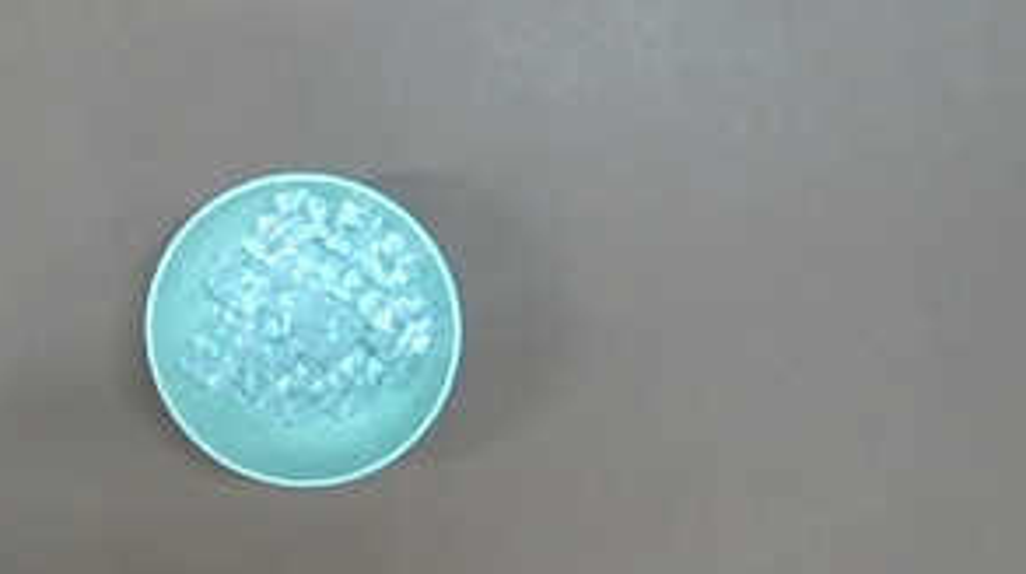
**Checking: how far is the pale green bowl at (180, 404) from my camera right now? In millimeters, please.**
589 mm

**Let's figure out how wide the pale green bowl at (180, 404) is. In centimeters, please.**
13.8 cm

